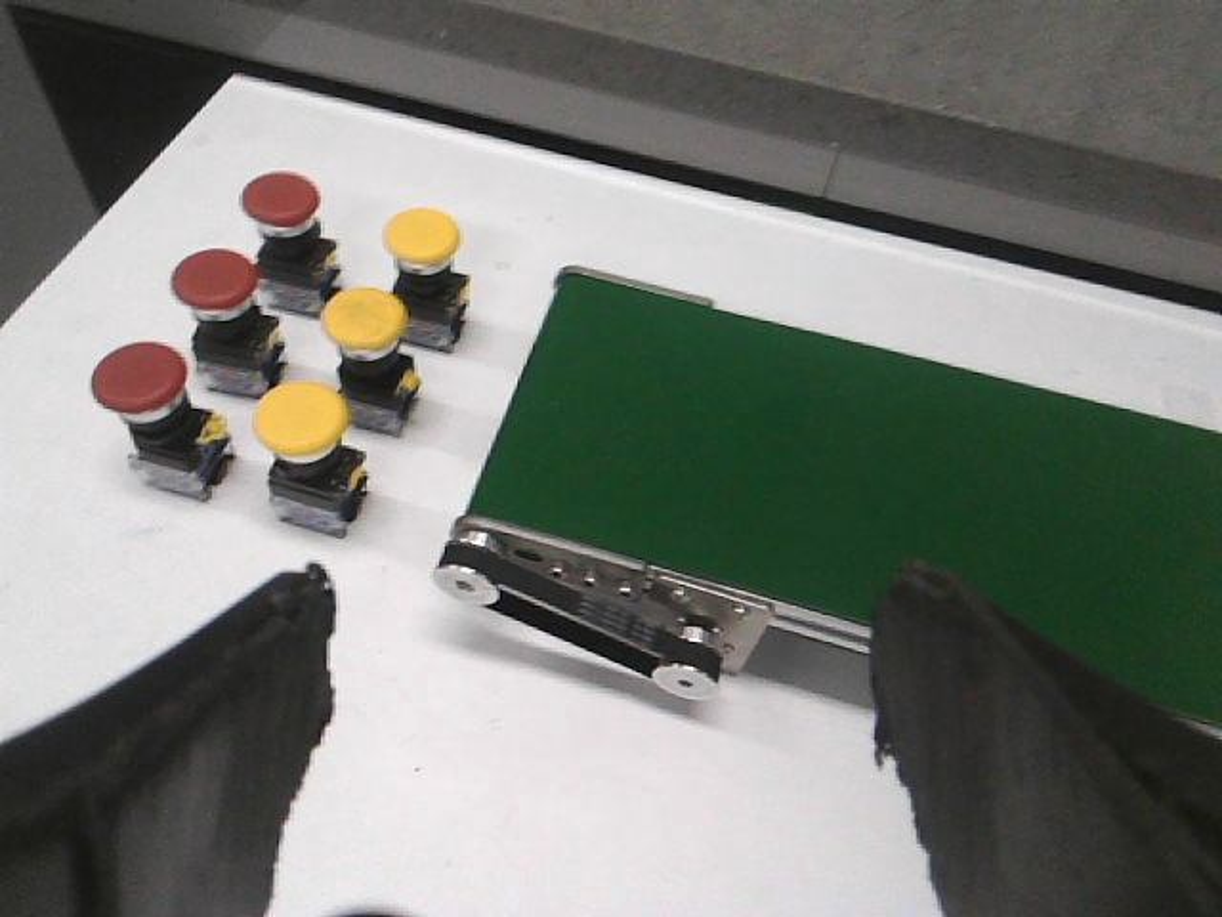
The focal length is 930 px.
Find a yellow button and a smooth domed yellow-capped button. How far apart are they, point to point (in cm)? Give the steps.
Yellow button: at (298, 415), depth ~ 39.1 cm
Smooth domed yellow-capped button: at (363, 316), depth ~ 42.9 cm
Offset in the image plane ~ 4.8 cm
Depth offset = 42.9 - 39.1 = 3.8 cm
Straight-line distance = sqrt(offset in the image plane**2 + depth offset**2) = sqrt(4.8**2 + 3.8**2) = 6.1 cm
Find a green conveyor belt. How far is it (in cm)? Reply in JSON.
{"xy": [770, 459], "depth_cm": 40.9}
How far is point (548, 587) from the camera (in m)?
0.368
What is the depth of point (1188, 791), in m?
0.067
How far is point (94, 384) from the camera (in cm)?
39.1
